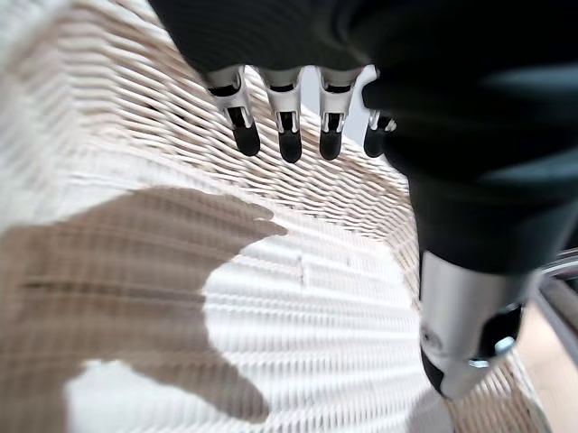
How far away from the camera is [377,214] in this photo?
285 mm

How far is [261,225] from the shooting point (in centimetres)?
21.1

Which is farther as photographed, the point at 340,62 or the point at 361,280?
the point at 361,280

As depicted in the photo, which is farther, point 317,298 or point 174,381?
point 317,298

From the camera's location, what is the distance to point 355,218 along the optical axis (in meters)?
0.280

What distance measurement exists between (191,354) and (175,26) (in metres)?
0.133

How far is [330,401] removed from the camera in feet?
0.564

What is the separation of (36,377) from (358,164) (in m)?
0.229

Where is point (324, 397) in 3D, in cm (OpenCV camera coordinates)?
(1.8, 10.0, 17.1)

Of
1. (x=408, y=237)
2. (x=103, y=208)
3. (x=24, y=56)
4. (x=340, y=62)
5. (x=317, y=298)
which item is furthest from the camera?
(x=408, y=237)

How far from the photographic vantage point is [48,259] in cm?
12.4

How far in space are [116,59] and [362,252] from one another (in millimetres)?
232

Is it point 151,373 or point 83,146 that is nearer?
point 151,373

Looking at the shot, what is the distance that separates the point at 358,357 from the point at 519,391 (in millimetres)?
132

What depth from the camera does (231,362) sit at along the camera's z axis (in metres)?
0.149

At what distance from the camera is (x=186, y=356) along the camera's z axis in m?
0.137

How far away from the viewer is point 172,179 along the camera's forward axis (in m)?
0.182

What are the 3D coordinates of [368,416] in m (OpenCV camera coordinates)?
(0.048, 0.119, 0.183)

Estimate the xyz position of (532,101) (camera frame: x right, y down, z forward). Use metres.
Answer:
(0.035, -0.019, 0.042)

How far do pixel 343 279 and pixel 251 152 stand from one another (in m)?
0.137

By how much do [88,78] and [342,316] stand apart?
211 millimetres

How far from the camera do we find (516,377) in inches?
8.70

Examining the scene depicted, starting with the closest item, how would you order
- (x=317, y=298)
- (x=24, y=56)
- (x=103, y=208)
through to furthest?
(x=24, y=56) < (x=103, y=208) < (x=317, y=298)
